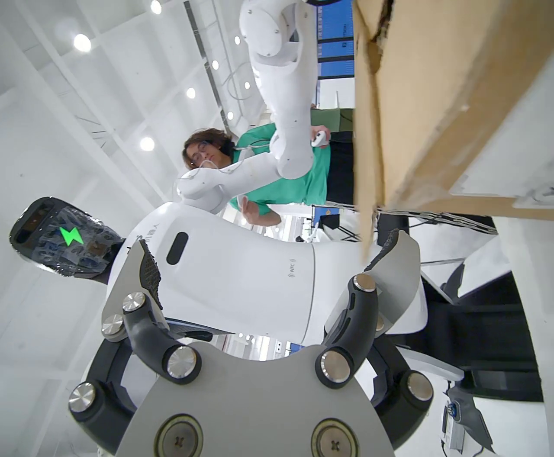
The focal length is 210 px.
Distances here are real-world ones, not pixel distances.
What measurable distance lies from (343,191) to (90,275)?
2.990ft

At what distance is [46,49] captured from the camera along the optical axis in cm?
233.6

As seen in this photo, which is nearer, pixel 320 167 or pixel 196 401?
pixel 196 401

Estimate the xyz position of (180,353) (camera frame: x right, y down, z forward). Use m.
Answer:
(-0.024, 0.038, 0.060)

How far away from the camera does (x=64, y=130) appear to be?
2572mm

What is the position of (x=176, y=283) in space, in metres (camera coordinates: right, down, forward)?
(-0.153, 0.105, 0.366)

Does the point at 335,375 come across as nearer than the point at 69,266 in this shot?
Yes

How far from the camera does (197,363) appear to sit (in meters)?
0.058

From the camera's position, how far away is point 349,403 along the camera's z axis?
0.161 ft

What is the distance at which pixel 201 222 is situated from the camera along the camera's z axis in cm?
43.5

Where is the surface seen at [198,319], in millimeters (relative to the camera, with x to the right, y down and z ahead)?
(-117, 172, 372)

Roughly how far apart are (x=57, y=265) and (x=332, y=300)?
1.879 ft

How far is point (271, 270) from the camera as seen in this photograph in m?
0.392

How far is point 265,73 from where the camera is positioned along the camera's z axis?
1.178 ft

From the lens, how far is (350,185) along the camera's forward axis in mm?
889

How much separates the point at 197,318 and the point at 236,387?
14.12 inches

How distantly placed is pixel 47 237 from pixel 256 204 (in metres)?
0.729

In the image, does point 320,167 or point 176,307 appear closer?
point 176,307

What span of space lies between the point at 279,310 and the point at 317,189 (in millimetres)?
667

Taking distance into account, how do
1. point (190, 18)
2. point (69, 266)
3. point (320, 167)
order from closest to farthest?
point (69, 266) < point (320, 167) < point (190, 18)

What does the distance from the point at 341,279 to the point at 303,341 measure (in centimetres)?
14.4

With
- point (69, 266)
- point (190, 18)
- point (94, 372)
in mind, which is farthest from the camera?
point (190, 18)

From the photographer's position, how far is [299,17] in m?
0.274
